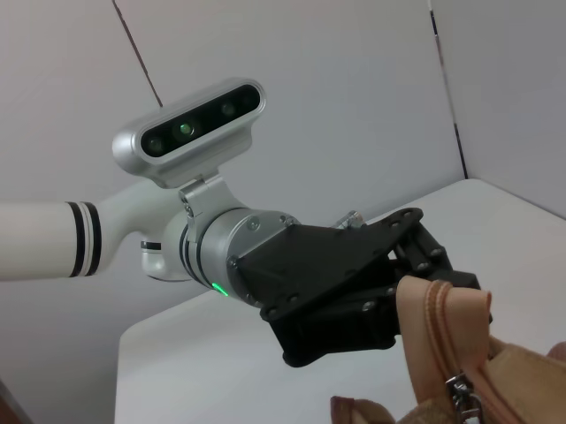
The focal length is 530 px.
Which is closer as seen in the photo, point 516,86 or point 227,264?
point 227,264

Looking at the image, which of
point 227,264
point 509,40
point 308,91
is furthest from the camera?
point 308,91

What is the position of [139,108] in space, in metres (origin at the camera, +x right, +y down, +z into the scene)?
(-0.201, -0.141, 0.723)

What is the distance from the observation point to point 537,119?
26.65 inches

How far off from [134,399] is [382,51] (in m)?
0.577

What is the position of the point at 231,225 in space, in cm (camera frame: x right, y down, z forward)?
(-3.3, 0.7, 30.6)

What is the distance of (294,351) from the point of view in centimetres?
22.9

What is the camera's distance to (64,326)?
2.677ft

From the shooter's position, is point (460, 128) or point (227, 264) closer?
point (227, 264)

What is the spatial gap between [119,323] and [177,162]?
59.9cm

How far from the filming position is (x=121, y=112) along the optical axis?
2.361 feet

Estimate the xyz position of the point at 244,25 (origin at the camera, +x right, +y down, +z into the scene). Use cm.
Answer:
(-6.0, -25.2, 72.2)

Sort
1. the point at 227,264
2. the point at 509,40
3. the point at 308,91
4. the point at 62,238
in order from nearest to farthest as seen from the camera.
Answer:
1. the point at 227,264
2. the point at 62,238
3. the point at 509,40
4. the point at 308,91

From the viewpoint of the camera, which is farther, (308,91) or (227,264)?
(308,91)

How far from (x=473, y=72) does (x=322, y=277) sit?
632 mm

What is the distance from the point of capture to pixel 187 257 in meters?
0.350

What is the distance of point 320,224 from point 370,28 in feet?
0.999

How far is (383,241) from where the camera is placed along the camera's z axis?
0.235 m

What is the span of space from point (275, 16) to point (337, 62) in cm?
11.0

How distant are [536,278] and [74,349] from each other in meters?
0.663

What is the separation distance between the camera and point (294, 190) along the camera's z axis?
0.829m

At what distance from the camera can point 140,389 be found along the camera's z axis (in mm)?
667

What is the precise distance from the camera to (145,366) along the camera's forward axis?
0.706 m
